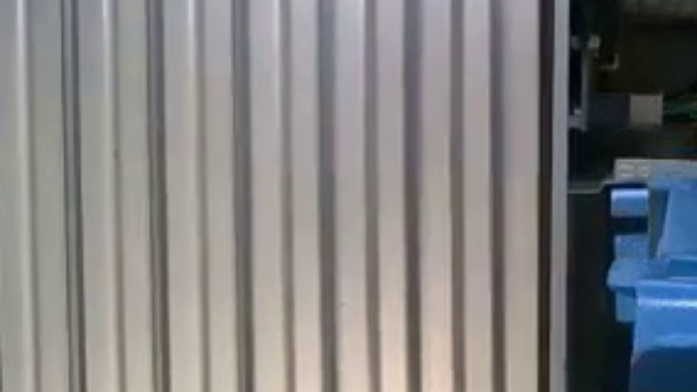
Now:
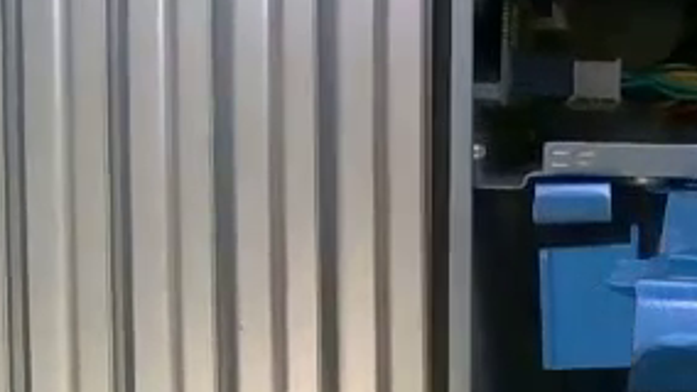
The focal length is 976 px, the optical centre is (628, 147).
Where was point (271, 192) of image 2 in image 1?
[367, 193]
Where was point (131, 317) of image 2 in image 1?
[252, 295]
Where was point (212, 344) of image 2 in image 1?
[319, 317]
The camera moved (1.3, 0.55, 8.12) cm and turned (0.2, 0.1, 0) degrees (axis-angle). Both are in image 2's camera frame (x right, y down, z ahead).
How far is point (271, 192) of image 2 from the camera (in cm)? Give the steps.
Match in image 1: (367, 193)
Lens distortion: small
Corrected for the turn = (367, 193) rotated by (-0.2, -0.1, 0) degrees = (365, 196)
Disparity in x = 365 - 271 = 94 px
Pixels from centre = 365 - 628 = -263 px
Depth = (focal length * move right - pixels from centre * move ahead) / disparity = (976 * 1.3 - (-263) * 8.12) / 94 = (1268.8 - (-2135.56)) / 94 = 3404.36 / 94 = 36.2 cm
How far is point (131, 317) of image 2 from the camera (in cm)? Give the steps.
Match in image 1: (252, 295)
Lens distortion: small
Corrected for the turn = (252, 295) rotated by (-0.2, -0.1, 0) degrees = (250, 299)
Disparity in x = 250 - 131 = 119 px
Pixels from centre = 250 - 628 = -378 px
Depth = (focal length * move right - pixels from centre * move ahead) / disparity = (976 * 1.3 - (-378) * 8.12) / 119 = (1268.8 - (-3069.36)) / 119 = 4338.16 / 119 = 36.5 cm
